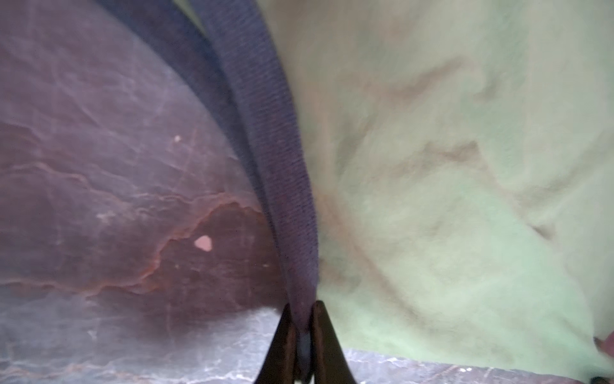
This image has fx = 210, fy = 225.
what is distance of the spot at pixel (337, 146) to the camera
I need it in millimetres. About 92 mm from the camera.
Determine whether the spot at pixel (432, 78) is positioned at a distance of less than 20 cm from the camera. yes
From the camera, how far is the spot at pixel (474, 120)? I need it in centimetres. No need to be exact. Around 10 cm.
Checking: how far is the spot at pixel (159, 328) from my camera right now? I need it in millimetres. Its depth is about 88 mm.
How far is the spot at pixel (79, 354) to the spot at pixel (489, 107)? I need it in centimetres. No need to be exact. About 20 cm.
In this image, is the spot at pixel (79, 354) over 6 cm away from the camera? yes
